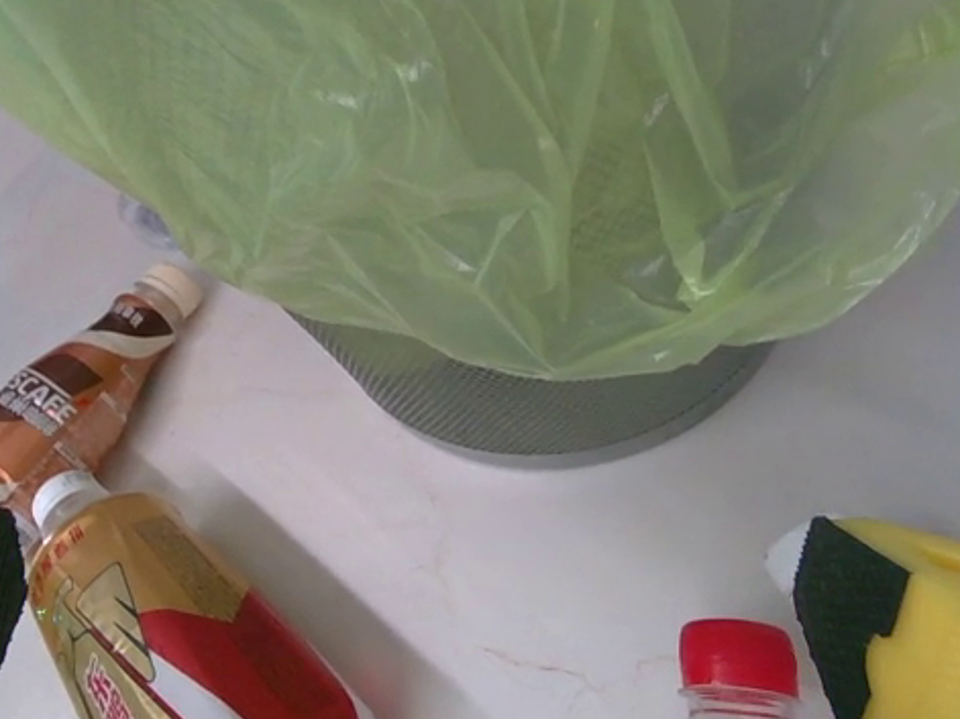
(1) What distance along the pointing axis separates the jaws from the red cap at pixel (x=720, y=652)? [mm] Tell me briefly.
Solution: 88 millimetres or so.
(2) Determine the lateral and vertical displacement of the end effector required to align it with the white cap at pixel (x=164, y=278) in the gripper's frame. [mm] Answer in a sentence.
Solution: The alignment correction needed for the white cap at pixel (x=164, y=278) in the tool frame is 128 millimetres to the left and 124 millimetres down.
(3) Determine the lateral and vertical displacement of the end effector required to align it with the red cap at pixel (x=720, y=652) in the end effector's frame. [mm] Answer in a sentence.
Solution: Adjust 92 millimetres to the right and 132 millimetres down.
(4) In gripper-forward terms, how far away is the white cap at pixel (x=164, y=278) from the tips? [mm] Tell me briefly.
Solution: 307 millimetres more.
